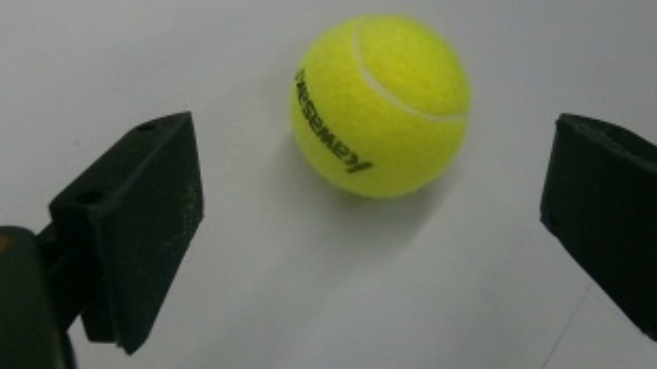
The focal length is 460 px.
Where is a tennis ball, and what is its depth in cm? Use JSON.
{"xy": [378, 94], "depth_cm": 14.5}
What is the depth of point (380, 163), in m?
0.152
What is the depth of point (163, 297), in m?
0.087
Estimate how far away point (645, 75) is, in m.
0.265
